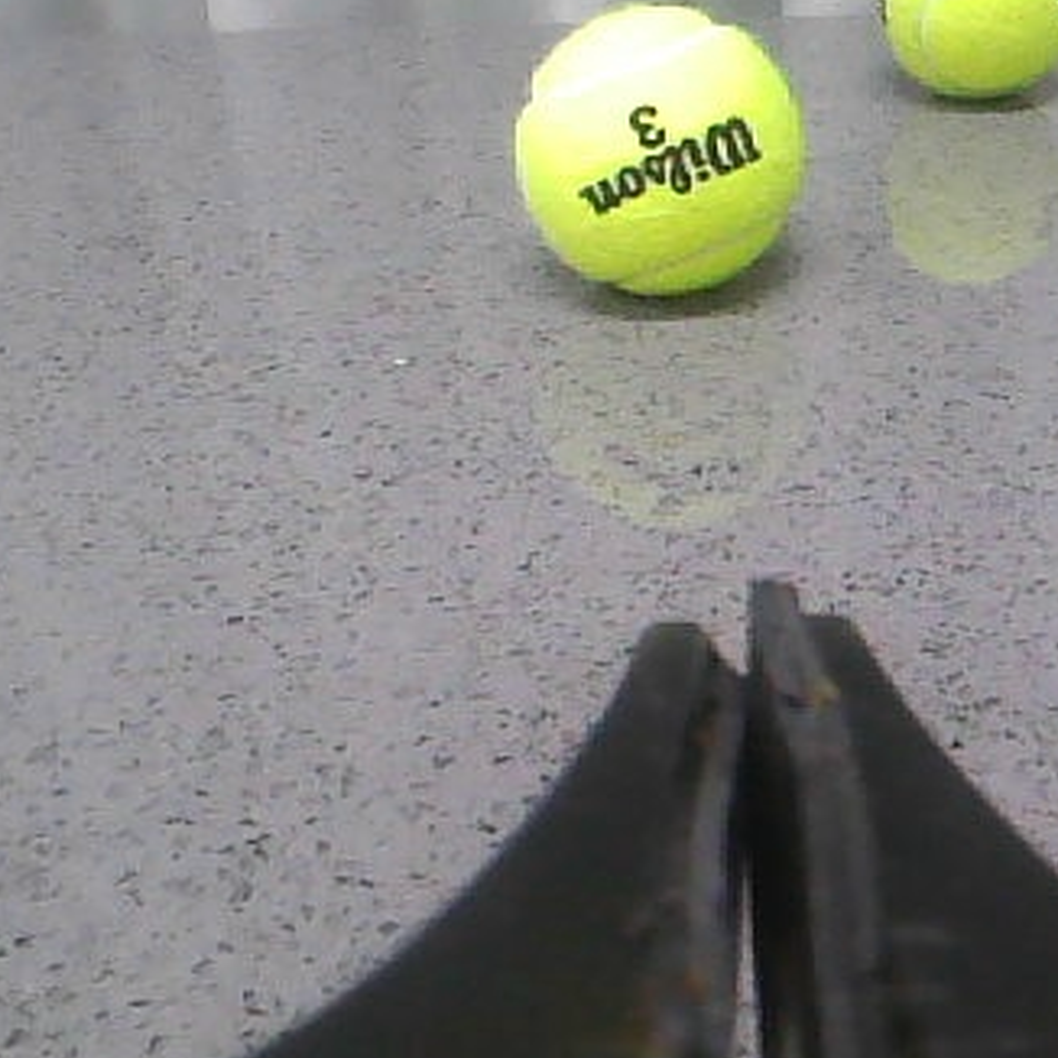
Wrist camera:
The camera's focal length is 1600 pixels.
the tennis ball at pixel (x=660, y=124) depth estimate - 34.6 centimetres.
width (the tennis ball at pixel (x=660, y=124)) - 6.5 centimetres.
